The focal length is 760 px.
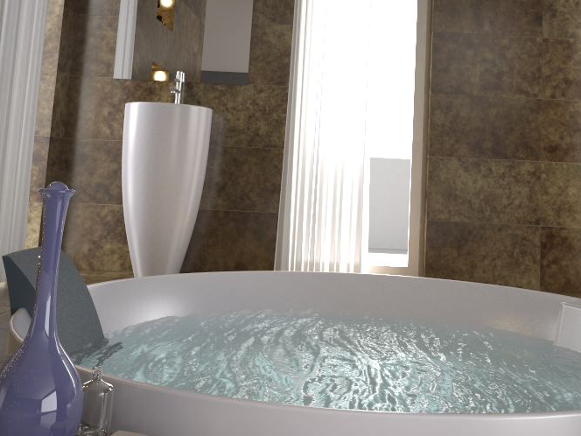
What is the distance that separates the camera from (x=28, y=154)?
12.5 feet

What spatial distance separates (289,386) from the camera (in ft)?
6.10

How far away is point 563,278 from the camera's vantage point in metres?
4.23

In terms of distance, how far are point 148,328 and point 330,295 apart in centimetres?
75

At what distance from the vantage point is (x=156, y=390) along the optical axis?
1338mm

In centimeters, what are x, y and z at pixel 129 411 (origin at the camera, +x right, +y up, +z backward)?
(-26, -31, -137)

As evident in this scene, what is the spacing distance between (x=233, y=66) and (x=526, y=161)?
1.75 metres

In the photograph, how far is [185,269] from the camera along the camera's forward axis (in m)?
4.37

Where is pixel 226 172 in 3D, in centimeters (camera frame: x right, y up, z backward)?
(-36, 26, -433)

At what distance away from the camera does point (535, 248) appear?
167 inches

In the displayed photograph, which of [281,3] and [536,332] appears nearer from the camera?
[536,332]

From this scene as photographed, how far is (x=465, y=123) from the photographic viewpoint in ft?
13.9

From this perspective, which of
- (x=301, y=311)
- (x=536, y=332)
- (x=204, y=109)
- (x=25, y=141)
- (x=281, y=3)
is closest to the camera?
(x=536, y=332)

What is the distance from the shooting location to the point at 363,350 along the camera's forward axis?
2.24 meters

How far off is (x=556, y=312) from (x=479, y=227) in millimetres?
1713

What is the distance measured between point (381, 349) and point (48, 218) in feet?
4.32

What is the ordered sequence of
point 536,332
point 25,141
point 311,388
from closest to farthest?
point 311,388 < point 536,332 < point 25,141

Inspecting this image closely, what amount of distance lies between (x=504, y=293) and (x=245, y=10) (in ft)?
7.70

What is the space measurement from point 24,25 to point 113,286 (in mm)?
1740

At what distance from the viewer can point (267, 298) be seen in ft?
9.37

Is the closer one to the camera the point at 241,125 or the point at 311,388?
the point at 311,388

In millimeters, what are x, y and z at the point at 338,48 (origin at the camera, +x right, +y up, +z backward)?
(270, 962, -4247)

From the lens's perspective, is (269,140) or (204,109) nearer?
(204,109)
